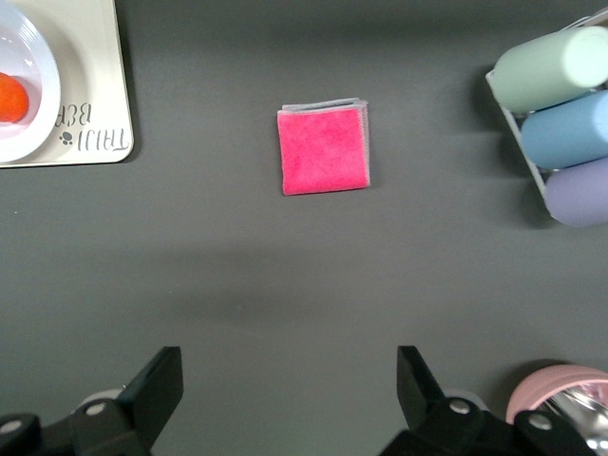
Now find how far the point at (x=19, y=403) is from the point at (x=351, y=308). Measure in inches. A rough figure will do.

24 in

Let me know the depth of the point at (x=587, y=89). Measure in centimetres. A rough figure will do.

34 cm

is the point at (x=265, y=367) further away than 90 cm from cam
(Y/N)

N

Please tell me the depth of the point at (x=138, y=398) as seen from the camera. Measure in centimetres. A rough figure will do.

12 cm

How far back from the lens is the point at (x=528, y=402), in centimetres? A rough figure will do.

49 cm

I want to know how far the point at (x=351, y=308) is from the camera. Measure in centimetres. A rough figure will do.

57 cm

